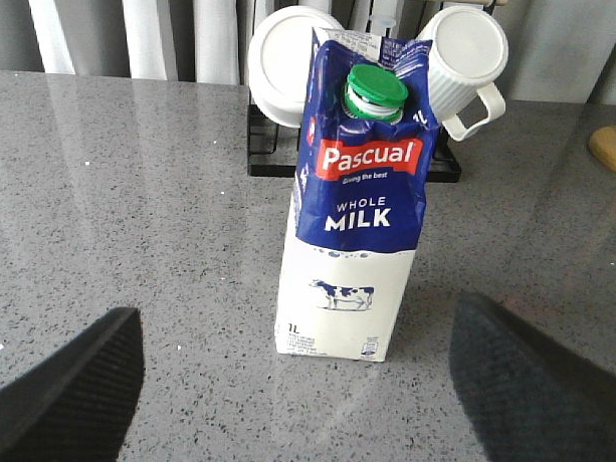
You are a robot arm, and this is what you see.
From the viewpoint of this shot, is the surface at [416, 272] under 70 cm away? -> yes
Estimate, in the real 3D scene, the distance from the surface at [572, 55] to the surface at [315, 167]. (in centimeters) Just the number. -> 59.3
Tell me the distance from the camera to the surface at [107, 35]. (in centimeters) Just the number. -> 61.8
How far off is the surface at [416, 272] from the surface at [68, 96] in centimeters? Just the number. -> 45.1
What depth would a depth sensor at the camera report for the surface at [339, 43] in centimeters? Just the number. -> 24.4
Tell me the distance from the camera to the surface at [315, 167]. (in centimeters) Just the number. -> 23.4
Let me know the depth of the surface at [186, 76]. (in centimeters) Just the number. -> 65.5
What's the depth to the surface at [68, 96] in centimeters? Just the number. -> 57.8
